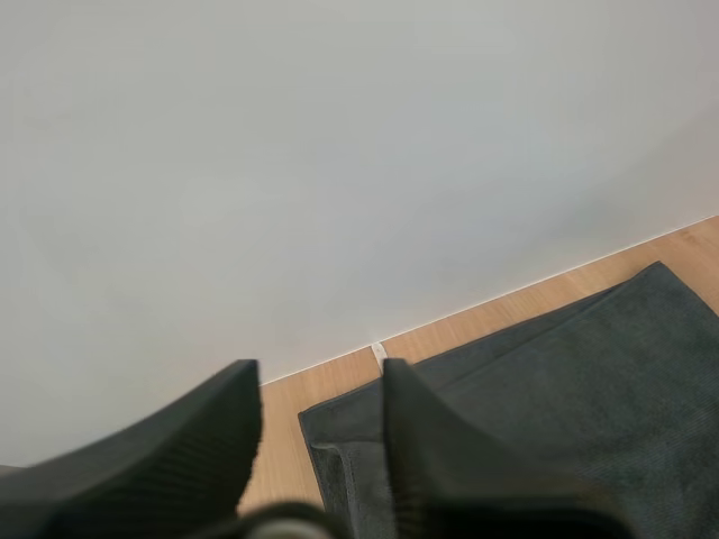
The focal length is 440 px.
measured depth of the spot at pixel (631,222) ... 39.6 cm.
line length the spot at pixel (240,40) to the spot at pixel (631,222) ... 37.6 cm.
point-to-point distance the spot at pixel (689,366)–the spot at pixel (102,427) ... 50.9 cm.
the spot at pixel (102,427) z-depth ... 38.2 cm.
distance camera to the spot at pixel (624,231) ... 40.7 cm.
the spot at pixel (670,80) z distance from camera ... 25.4 cm.
